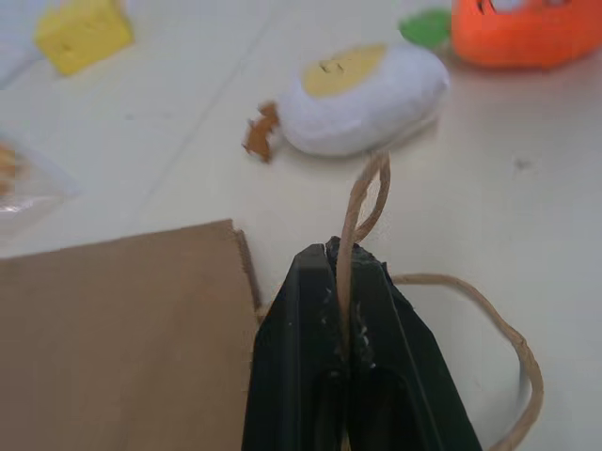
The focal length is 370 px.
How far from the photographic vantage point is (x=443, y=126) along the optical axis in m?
0.21

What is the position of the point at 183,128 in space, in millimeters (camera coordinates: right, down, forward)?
(-94, -79, 298)

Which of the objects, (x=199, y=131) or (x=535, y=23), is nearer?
(x=535, y=23)

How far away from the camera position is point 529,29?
0.19 m

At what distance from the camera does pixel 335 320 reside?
6.3 cm

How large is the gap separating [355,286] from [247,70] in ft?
0.97

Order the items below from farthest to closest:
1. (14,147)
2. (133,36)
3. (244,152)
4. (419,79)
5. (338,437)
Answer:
1. (133,36)
2. (14,147)
3. (244,152)
4. (419,79)
5. (338,437)

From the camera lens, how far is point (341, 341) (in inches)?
2.38

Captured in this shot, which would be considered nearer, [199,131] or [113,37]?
[199,131]

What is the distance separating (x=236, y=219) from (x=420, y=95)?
0.12 metres

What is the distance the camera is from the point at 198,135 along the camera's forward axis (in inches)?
11.17

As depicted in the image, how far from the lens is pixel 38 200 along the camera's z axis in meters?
0.29

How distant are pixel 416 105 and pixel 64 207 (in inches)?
10.32

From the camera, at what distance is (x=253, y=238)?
204 millimetres

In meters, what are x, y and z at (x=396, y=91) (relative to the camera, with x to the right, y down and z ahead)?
(0.046, -0.066, 0.180)

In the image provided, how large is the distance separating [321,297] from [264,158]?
0.18m

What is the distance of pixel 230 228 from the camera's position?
19.1 cm

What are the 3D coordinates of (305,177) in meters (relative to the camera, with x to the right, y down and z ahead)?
(0.002, -0.029, 0.220)

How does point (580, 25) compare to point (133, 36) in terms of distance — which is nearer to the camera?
point (580, 25)

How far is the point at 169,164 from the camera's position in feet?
0.90

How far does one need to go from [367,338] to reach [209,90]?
0.31 meters

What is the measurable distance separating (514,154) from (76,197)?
29.8 centimetres

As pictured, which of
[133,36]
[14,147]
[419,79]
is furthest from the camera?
[133,36]
